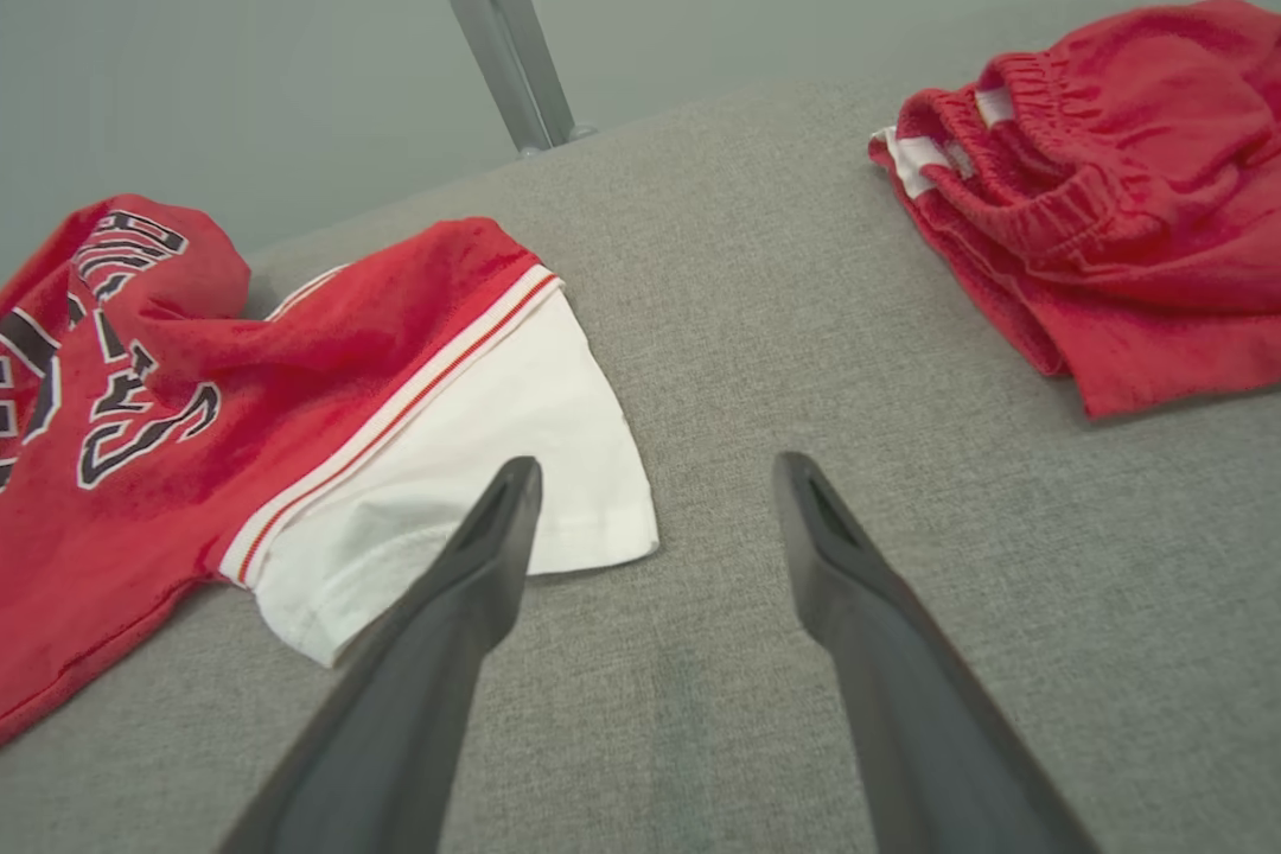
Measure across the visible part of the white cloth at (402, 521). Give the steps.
Actual size ≈ 13.0 cm
Edges: (257, 594), (622, 412)
Size in the image = √((622 − 257)² + (594 − 412)²) = 408 px
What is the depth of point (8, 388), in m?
0.255
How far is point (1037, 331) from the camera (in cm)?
18.0
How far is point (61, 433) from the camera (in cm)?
23.5
